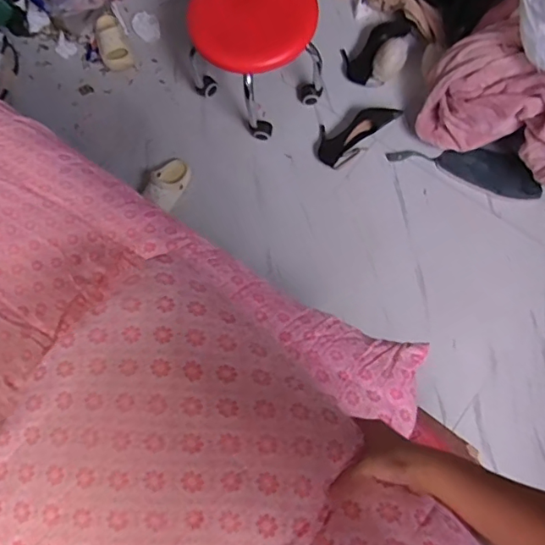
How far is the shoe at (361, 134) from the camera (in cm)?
151.5
